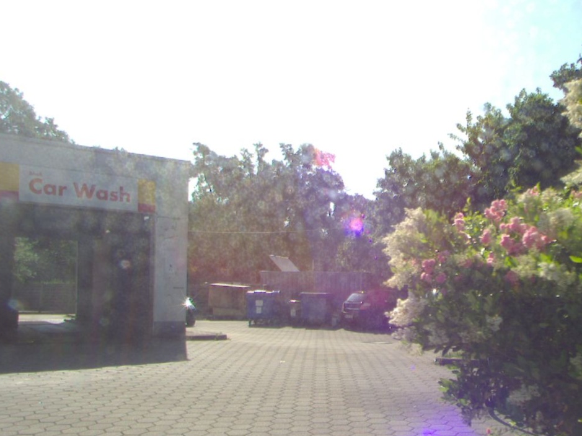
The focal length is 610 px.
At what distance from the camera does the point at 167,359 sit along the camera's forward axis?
10.6 m

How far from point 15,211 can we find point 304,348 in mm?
8519

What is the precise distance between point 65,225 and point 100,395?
11338mm

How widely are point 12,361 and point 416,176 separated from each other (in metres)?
18.8

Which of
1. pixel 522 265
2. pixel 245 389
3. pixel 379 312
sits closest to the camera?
pixel 522 265

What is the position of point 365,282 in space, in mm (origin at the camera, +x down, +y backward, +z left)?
(2634, -25707, -3171)

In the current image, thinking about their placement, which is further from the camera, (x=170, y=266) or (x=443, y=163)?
(x=443, y=163)

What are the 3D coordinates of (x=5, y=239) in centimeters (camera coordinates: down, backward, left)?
(59, -1630, 694)

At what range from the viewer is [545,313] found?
7.80ft

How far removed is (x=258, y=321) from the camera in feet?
80.5

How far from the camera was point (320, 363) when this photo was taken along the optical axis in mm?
10207

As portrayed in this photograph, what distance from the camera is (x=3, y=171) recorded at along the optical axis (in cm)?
1511

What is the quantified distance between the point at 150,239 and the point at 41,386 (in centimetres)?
1097

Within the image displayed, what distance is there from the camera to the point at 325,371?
9259 millimetres

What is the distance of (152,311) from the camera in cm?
1632

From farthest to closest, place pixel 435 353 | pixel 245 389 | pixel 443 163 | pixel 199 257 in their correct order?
pixel 199 257 > pixel 443 163 > pixel 435 353 > pixel 245 389

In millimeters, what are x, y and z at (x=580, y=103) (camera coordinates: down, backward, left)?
(-560, -2962, -1453)

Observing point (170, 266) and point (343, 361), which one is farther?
point (170, 266)

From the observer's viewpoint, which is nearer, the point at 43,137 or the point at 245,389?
the point at 245,389

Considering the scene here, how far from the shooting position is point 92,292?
85.7 ft

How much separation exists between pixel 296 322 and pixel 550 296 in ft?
72.0

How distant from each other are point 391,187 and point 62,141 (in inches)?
565

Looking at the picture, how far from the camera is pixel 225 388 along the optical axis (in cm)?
794
